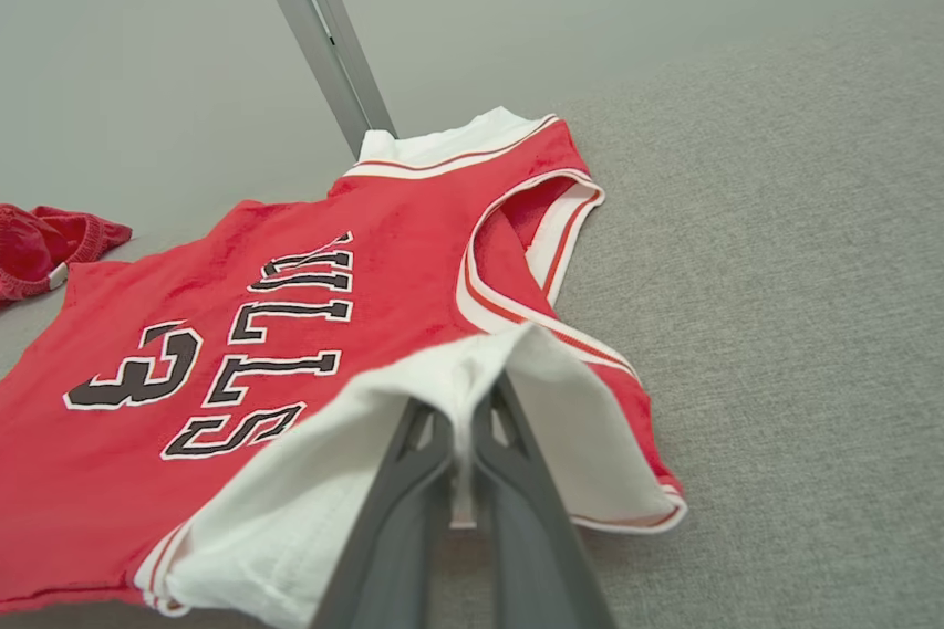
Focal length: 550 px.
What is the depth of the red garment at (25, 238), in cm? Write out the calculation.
Physical size ≈ 7.8 cm
Endpoints: (13, 206), (46, 291)
Apparent size = √((46 - 13)² + (291 - 206)²) = 91 px
Depth = focal length · physical size / apparent size = 550 · 7.8 / 91 = 47.1 cm
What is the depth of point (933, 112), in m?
0.256
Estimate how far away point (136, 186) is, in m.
0.841
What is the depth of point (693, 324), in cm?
21.4
